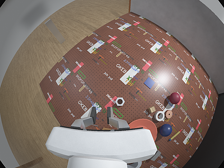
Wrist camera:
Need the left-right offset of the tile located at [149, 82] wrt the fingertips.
Roughly 22.0 cm to the right.
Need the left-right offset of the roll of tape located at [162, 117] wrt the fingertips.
Roughly 27.3 cm to the right.
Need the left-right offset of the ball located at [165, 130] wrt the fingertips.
Roughly 26.5 cm to the right.
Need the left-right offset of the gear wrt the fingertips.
Roughly 31.0 cm to the right.
